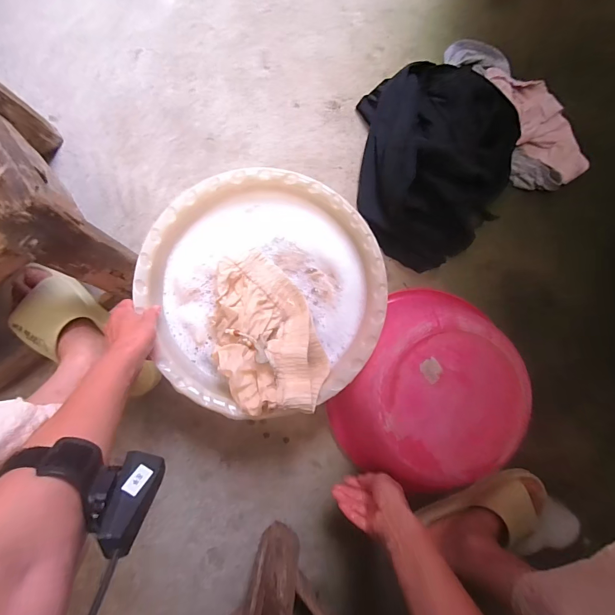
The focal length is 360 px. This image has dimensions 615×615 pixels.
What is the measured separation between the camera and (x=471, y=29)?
743mm

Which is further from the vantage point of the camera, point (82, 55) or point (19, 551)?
point (82, 55)

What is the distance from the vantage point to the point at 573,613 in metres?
0.352

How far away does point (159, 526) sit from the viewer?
603mm

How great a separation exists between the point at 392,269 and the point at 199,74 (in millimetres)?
519

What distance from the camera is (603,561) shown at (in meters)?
0.398

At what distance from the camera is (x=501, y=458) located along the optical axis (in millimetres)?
512

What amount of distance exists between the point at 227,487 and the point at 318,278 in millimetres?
389

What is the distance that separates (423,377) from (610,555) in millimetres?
273

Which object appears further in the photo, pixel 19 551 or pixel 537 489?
pixel 537 489

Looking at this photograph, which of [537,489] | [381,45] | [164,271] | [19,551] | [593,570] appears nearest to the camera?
[19,551]

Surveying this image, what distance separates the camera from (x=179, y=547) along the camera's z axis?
1.952ft

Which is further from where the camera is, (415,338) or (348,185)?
(348,185)

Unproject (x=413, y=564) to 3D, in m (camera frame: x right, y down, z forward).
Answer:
(0.115, 0.280, 0.386)

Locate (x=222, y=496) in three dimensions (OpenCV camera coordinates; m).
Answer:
(-0.145, 0.323, 0.607)

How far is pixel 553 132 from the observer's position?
66.3cm

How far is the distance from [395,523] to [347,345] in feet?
0.798

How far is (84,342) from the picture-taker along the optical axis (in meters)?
0.489

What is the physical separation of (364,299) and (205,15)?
637mm

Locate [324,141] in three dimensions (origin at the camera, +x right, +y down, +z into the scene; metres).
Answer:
(0.033, -0.319, 0.681)

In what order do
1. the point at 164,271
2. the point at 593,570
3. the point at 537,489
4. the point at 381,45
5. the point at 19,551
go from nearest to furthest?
1. the point at 19,551
2. the point at 593,570
3. the point at 164,271
4. the point at 537,489
5. the point at 381,45

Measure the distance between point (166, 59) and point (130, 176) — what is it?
23.6 cm

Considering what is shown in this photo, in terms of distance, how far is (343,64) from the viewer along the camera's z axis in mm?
694
